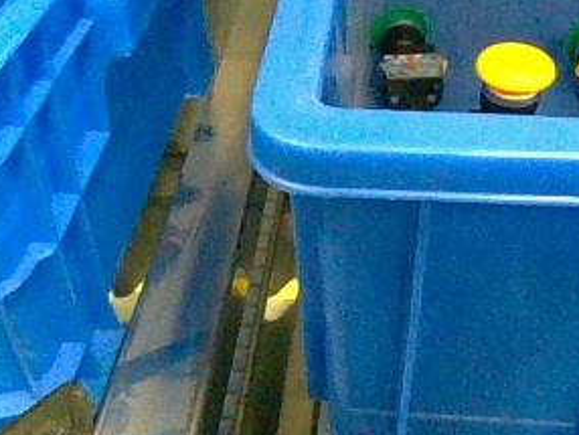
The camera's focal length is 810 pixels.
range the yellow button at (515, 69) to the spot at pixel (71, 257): 9.9 inches
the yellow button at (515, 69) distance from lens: 16.8 inches
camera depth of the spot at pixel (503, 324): 9.2 inches
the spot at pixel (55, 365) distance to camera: 12.2 inches
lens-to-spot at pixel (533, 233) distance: 7.9 inches
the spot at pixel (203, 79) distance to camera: 19.0 inches
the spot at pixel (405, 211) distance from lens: 8.1 inches
